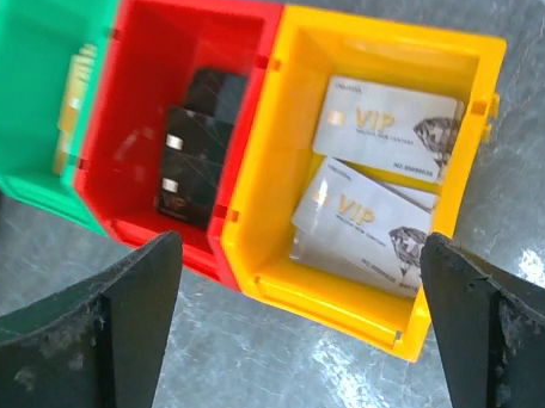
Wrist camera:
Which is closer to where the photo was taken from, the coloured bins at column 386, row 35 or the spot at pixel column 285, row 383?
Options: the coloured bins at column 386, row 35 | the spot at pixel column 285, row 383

the coloured bins at column 386, row 35

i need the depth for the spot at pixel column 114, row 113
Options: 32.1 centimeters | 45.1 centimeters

32.1 centimeters

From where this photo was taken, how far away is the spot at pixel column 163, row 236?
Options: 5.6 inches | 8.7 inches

5.6 inches

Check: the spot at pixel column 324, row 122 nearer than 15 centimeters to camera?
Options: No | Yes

No

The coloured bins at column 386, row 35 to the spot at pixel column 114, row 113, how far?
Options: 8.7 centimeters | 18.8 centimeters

18.8 centimeters

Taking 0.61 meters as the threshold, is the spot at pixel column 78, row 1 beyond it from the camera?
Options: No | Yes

No

